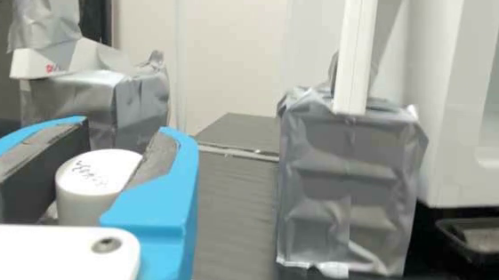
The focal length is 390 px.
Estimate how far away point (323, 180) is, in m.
0.262
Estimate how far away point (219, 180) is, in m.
0.419
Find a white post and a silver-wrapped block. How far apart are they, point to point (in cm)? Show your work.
White post: at (359, 15), depth ≈ 25.0 cm
Silver-wrapped block: at (345, 202), depth ≈ 26.3 cm
Difference in the image plane ≈ 12.3 cm
Depth difference = 26.3 - 25.0 = 1.3 cm
Total distance = sqrt(difference in the image plane^2 + depth difference^2) = sqrt(12.3^2 + 1.3^2) = 12.4 cm
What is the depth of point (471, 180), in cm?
28.4
